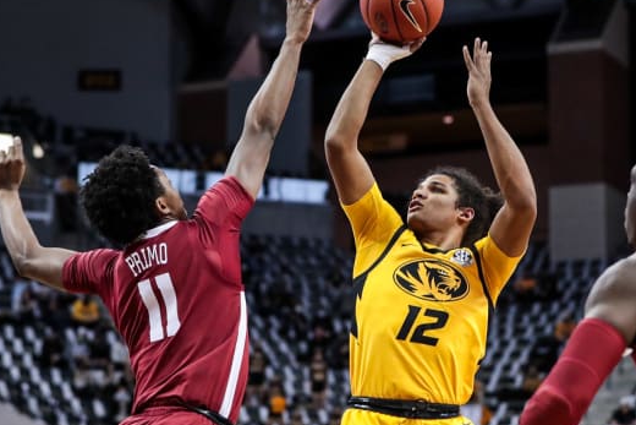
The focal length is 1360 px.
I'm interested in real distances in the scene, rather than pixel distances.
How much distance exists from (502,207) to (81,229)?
1641 cm

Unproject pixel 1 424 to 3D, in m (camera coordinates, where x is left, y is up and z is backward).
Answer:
(3.63, -2.43, -15.71)

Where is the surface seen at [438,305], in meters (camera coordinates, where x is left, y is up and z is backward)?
(-0.45, -0.35, -5.07)

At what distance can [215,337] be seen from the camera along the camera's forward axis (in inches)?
167

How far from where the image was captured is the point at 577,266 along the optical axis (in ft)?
74.1

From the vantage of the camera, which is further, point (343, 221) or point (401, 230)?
point (343, 221)

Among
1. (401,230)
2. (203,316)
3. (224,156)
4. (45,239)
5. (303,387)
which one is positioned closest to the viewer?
(203,316)

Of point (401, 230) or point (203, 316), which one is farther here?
point (401, 230)

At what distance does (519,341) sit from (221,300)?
1531cm

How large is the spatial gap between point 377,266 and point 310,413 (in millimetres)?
11878

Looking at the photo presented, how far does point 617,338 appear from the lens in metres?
2.97

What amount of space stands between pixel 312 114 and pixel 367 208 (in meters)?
22.2

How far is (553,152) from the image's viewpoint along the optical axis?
2402 cm

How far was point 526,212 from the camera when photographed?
5017mm

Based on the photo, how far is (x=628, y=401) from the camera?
1657cm

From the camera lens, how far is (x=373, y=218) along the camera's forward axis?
5.34 meters

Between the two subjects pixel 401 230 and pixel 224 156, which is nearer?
pixel 401 230

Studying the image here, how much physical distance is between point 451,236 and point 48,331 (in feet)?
40.3

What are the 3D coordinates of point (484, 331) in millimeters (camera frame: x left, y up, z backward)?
(-632, -449, -5152)

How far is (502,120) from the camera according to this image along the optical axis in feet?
91.8

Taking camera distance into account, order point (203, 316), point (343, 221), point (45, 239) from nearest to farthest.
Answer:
point (203, 316), point (45, 239), point (343, 221)

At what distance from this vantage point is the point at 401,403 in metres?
4.95

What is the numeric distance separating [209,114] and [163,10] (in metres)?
2.38
